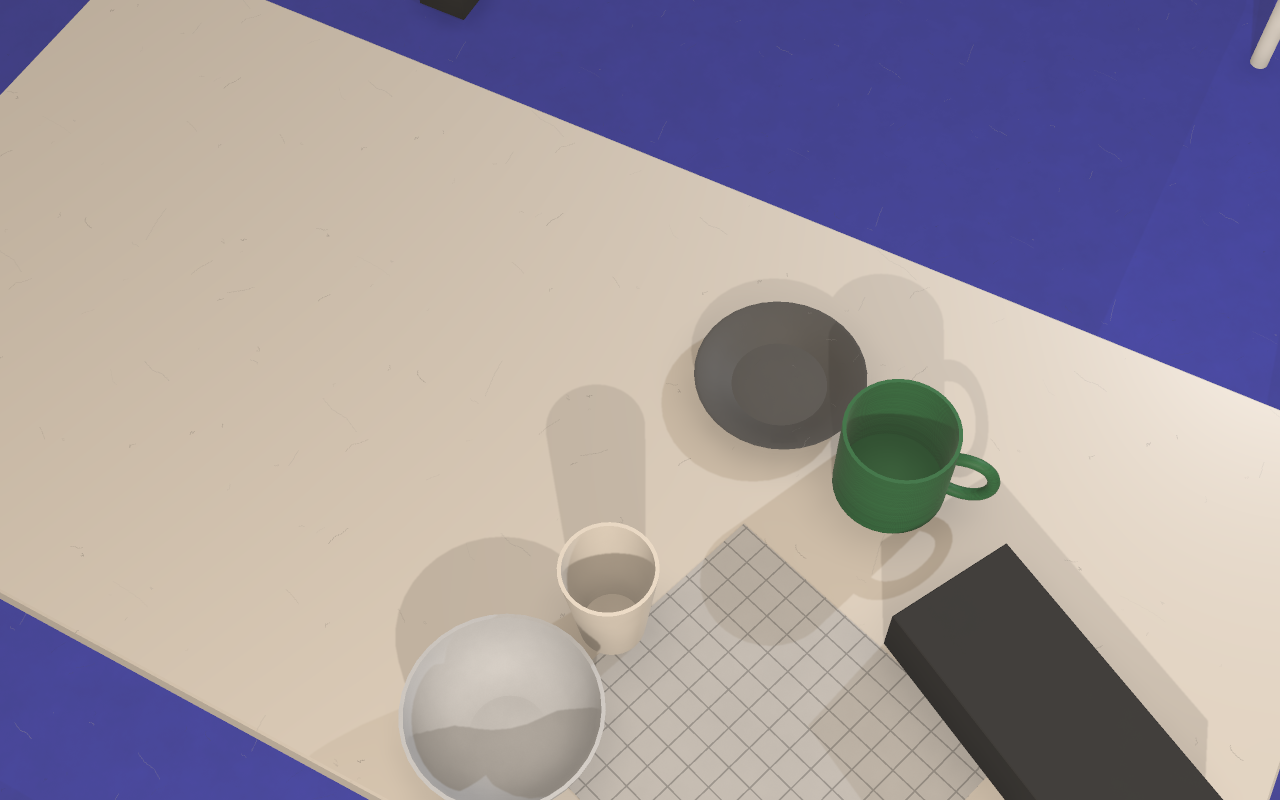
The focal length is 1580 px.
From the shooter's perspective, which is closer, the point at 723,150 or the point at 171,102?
the point at 171,102

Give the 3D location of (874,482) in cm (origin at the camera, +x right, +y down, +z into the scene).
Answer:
(17.7, 6.2, 119.1)

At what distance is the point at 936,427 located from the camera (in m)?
1.251

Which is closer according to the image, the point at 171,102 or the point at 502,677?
the point at 502,677

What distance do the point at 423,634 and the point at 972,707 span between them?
16.35 inches

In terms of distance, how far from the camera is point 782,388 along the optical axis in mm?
1318

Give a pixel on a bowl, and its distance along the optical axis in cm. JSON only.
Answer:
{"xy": [502, 710], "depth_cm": 118.0}

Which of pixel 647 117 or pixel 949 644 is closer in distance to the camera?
pixel 949 644

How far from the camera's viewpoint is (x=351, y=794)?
1983 millimetres

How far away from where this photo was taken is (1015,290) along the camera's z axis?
7.718 ft

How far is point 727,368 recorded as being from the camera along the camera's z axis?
4.347 ft

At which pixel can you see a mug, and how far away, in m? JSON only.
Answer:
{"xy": [902, 448], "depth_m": 1.288}

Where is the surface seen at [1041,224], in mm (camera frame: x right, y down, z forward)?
(613, -268, 2413)

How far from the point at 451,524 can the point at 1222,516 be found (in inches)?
24.17

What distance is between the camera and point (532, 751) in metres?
1.164

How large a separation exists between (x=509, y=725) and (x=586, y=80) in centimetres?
159.2

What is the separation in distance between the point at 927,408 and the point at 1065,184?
4.360 ft

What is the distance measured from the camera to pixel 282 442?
1.303 m

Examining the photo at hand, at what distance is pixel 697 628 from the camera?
47.83 inches
